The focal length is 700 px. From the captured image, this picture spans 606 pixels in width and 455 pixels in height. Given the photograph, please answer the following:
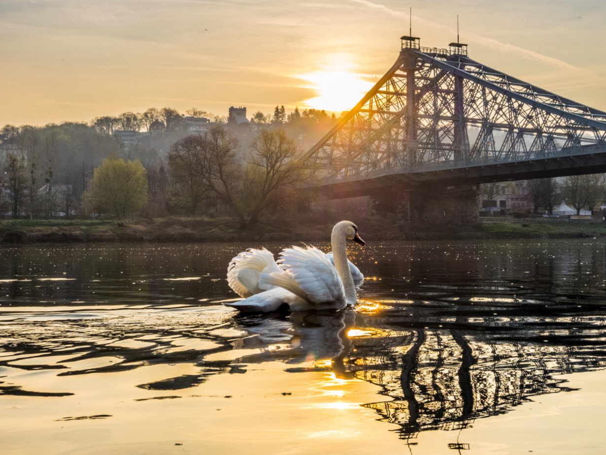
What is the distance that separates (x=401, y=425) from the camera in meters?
4.31

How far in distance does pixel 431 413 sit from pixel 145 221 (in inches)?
2144

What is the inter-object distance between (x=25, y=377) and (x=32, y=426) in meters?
1.56

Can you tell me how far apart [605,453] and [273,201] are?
2181 inches

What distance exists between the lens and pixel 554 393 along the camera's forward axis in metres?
5.09

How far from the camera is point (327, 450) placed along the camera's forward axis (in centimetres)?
394

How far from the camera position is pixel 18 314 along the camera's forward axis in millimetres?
10099

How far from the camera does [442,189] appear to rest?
236ft

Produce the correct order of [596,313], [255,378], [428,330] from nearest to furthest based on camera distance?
[255,378] → [428,330] → [596,313]

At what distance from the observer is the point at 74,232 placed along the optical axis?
49.9 metres

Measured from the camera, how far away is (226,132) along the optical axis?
64.6m

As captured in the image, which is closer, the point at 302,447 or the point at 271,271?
the point at 302,447

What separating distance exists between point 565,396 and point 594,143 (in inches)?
2304

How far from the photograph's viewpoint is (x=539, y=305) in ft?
36.5

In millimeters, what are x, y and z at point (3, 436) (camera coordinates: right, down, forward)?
(-1796, 1251, 4275)

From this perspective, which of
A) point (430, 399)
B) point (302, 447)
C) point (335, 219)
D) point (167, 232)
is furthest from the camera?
point (335, 219)

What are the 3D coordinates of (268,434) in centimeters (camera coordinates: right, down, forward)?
(-21, 125, 426)

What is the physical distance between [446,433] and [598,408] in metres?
1.26

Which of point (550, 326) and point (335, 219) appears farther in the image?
point (335, 219)

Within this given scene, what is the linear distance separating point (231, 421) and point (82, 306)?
7.34 metres

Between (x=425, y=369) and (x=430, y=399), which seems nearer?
(x=430, y=399)

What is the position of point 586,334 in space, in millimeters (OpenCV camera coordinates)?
(3230, 1222, 7960)

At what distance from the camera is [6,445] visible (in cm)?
410
